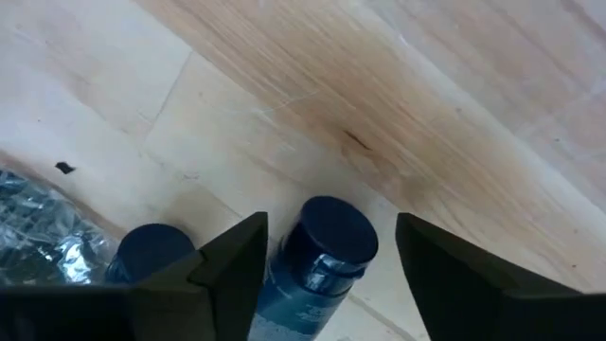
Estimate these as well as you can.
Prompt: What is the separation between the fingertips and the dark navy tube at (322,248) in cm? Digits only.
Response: 2.0

